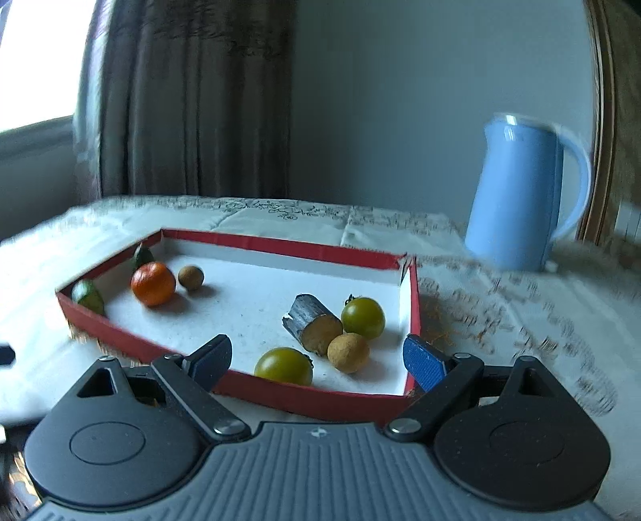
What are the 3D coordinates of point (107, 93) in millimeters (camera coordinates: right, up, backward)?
(-611, 504, -601)

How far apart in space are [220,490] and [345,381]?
17.1cm

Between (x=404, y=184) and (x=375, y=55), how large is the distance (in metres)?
0.567

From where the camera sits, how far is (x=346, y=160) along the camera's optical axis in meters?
1.203

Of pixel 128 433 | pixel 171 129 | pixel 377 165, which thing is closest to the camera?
pixel 128 433

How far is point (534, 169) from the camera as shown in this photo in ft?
1.092

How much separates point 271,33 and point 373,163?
0.768 m

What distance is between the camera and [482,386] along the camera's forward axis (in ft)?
0.268

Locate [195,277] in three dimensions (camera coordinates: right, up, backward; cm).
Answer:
(-12.2, -1.0, -28.4)

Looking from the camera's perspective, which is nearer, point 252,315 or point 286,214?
point 252,315

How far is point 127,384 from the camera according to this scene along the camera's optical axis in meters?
0.067

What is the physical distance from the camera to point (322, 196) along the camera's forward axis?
4.294 feet

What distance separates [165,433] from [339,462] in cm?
3.6

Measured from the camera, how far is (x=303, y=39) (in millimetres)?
1086

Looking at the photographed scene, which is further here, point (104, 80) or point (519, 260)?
point (104, 80)

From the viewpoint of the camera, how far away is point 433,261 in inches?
15.61

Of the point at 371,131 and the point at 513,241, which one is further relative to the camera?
the point at 371,131

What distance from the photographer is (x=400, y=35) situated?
916 millimetres

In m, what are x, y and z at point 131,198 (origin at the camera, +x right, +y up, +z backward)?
(-0.483, 0.179, -0.659)

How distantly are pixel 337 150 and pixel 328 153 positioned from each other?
0.144 feet

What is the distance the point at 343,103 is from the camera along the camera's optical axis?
44.08 inches

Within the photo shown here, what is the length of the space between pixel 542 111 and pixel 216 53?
3.931 ft

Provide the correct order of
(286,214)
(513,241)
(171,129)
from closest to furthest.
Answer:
(513,241) < (286,214) < (171,129)
